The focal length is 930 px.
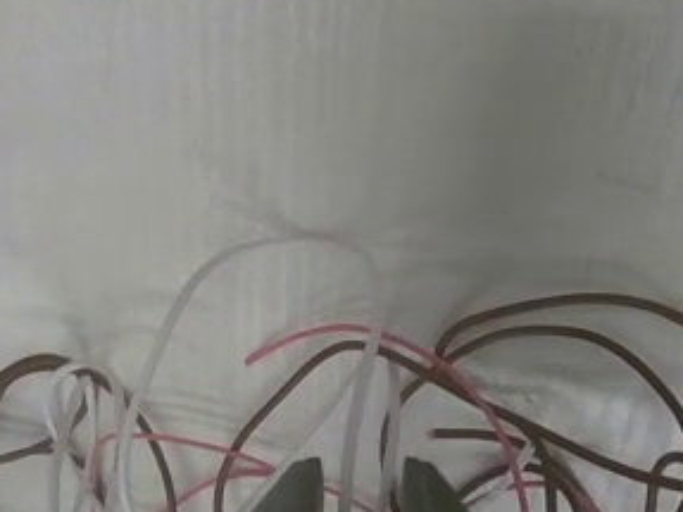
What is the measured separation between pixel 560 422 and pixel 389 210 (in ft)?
0.172

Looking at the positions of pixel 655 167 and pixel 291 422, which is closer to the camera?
pixel 655 167

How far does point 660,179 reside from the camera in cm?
15.9

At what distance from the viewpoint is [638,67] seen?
0.156 meters

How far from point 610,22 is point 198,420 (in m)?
0.116

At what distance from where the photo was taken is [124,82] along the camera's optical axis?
186 millimetres

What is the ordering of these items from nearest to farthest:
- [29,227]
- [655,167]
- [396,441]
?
[655,167]
[396,441]
[29,227]

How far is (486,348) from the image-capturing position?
0.579ft

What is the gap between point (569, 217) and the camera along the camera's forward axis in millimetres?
166

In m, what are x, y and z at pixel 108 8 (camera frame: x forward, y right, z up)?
(0.183, -0.044, 0.046)

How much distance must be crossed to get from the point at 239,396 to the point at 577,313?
7.4 centimetres

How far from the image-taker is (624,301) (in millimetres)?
165

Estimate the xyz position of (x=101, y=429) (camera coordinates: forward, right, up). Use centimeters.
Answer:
(21.2, -5.6, -4.0)

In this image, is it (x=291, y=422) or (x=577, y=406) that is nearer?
(x=577, y=406)

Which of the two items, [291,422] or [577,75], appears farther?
[291,422]

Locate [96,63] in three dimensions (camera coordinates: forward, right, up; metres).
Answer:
(0.186, -0.047, 0.037)

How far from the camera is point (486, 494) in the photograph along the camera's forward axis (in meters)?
0.182

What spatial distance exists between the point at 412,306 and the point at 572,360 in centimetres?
3.2

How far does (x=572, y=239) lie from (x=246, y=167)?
6.3 centimetres

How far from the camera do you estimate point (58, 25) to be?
187 millimetres

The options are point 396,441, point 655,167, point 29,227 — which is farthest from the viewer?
point 29,227

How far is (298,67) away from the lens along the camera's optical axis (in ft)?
0.570

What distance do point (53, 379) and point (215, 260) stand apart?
0.173 feet
